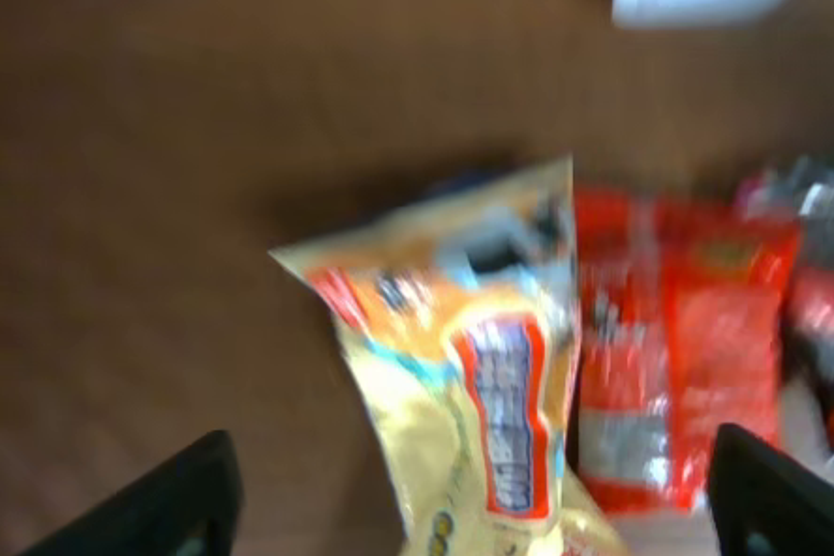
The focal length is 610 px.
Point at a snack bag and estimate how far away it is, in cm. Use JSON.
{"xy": [684, 263], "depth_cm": 27.4}
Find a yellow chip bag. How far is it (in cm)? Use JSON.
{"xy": [446, 282], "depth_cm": 25.1}
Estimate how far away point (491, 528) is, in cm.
24.7
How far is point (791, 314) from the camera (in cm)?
29.8
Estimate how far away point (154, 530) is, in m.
0.07
